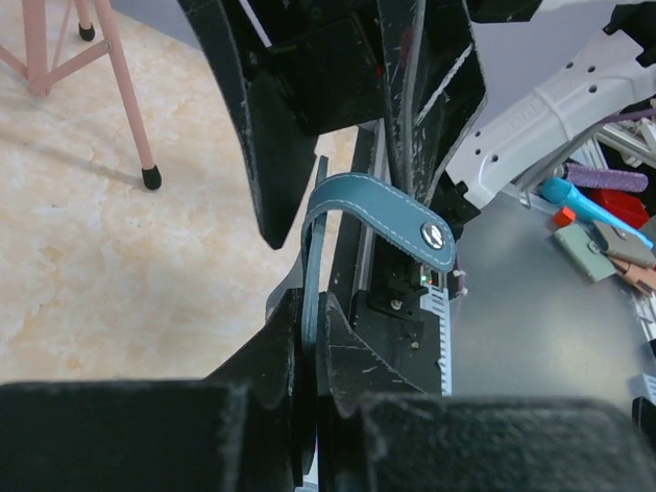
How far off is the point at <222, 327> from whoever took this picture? Its depth is about 447 mm.
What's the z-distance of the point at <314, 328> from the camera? 107 mm.
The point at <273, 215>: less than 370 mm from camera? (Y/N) Y
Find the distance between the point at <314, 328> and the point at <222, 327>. Close to 361 mm.
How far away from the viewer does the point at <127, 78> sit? Maybe 429 mm.
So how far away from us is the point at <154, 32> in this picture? That's 677 mm.
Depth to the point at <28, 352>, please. 359 mm.
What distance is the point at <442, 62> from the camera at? The depth is 175 mm.
